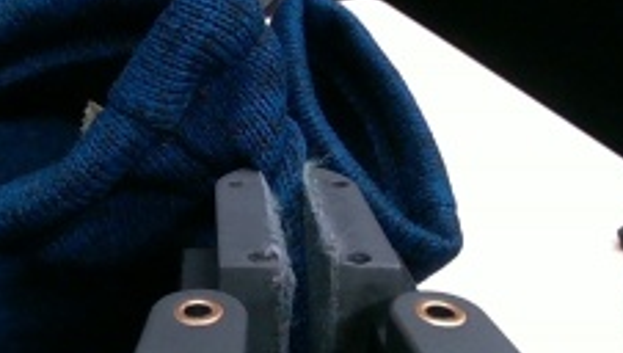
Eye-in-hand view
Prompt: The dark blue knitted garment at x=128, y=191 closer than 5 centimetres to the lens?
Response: no

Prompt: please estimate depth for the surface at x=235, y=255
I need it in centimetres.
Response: 8.2 centimetres

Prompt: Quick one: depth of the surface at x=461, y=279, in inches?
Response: 19.0 inches

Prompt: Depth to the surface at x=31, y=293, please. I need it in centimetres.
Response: 11.0 centimetres

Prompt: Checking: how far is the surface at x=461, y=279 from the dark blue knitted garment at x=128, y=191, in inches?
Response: 16.2 inches

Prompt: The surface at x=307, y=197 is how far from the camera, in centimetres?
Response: 11.0 centimetres

